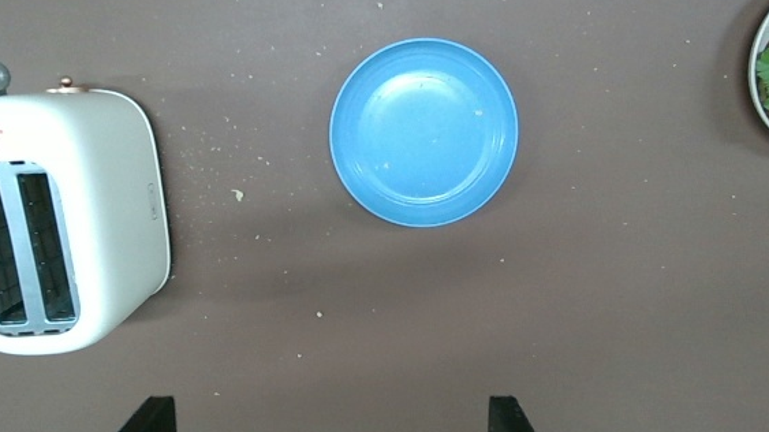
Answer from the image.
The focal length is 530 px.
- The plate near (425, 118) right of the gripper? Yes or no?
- yes
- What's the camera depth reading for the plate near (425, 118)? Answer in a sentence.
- The distance between the lens and the plate near (425, 118) is 22.4 inches.
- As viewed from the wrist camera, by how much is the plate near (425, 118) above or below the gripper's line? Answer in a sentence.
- In the eye-in-hand camera, the up/down gap between the gripper's aim and the plate near (425, 118) is 4.8 inches up.
